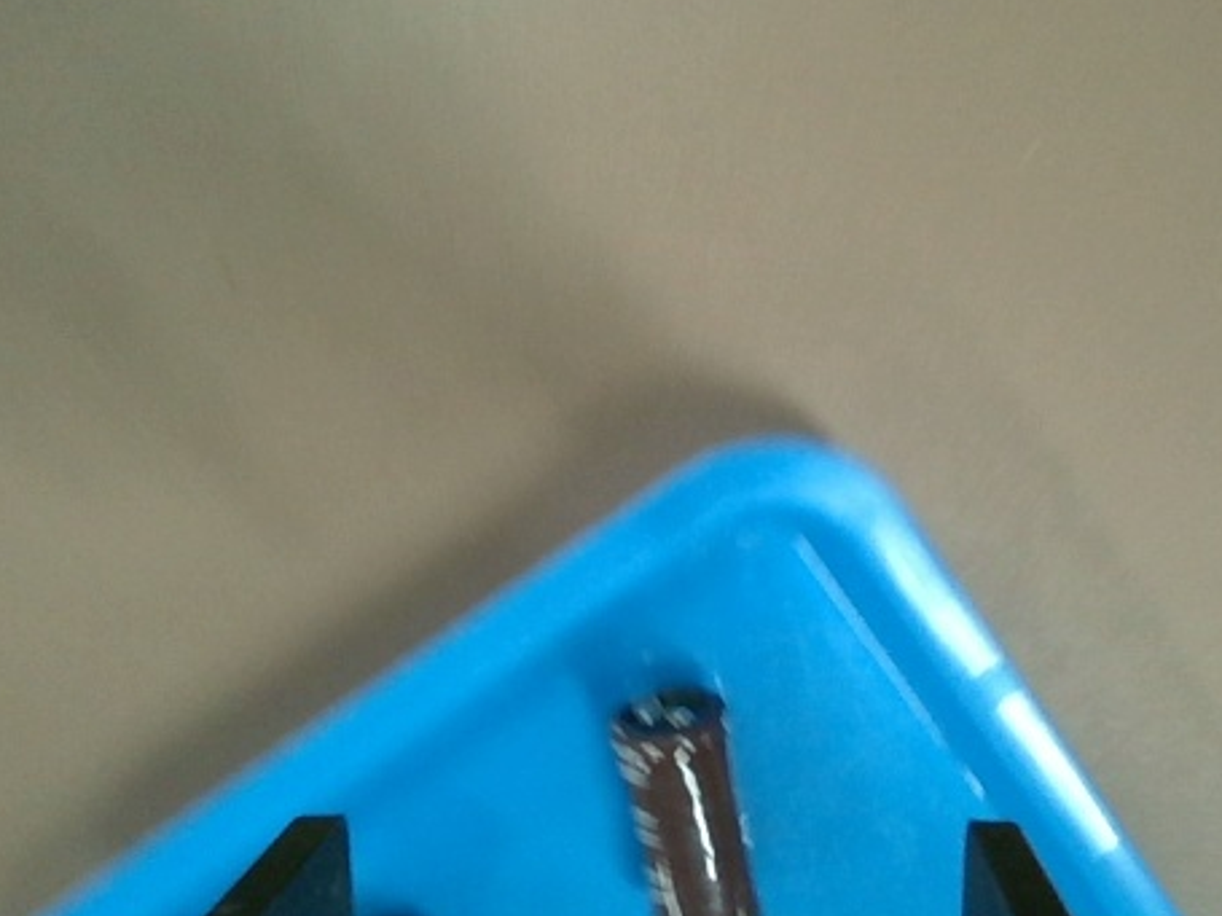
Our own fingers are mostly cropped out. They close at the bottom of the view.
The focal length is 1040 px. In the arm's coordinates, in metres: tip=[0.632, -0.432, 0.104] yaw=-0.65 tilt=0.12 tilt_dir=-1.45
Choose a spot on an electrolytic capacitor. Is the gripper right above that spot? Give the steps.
Electrolytic capacitor: at (670, 734)
Spot straight below the gripper: (648, 659)
Gap right in the image ≈ 0.005 m
Gap up in the image ≈ -0.011 m
Image right, in the arm's axes = (cos(yaw), sin(yaw)) = (cos(-0.65), sin(-0.65)) = (0.796, -0.605)
Image up, in the arm's axes = (-sin(yaw), cos(yaw)) = (0.605, 0.796)
Move = gap right * image right + gap up * image up = 0.005 * (0.796, -0.605) + (-0.011) * (0.605, 0.796) = (-0.003, -0.012) m
New position = tip + move = (0.632, -0.432) + (-0.003, -0.012) = (0.629, -0.444) m
Length of the move = sqrt((-0.003)^2 + (-0.012)^2) = 0.012 m
Lined up (within 0.02 m)? 0.012 < 0.02, so yes
